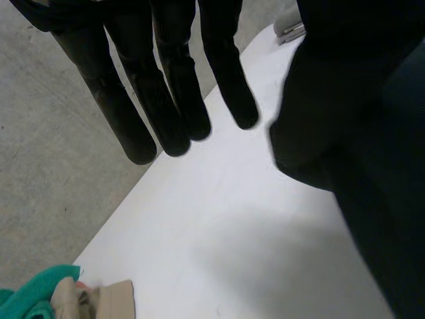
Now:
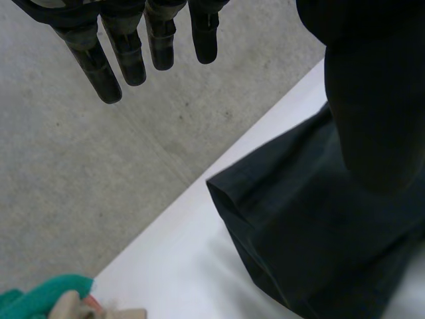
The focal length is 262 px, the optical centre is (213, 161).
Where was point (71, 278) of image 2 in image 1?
[59, 269]
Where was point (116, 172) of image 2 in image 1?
[74, 167]
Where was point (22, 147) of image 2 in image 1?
out of view
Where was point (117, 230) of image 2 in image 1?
[85, 221]
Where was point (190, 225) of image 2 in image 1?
[155, 206]
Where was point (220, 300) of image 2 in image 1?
[190, 260]
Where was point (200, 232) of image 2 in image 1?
[165, 211]
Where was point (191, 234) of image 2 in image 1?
[158, 213]
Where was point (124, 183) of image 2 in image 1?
[84, 176]
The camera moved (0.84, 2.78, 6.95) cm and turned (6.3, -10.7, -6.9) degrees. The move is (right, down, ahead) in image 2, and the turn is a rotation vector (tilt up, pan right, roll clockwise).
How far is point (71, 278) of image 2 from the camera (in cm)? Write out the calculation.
Match in image 1: (59, 269)
Lens distortion: small
With the camera's turn undone = (59, 269) rotated by (-6.3, 10.7, 6.9) degrees = (101, 277)
Parallax in x = 101 - 71 = 30 px
Pixels from centre = 101 - 213 = -112 px
Depth = (focal length * move right - pixels from centre * move ahead) / parallax = (262 * 0.84 - (-112) * 6.95) / 30 = (220.08 - (-778.4)) / 30 = 998.48 / 30 = 33.3 cm
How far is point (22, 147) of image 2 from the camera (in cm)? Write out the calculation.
Match in image 1: out of view, so can't triangulate
Estimated depth ≈ 56.0 cm
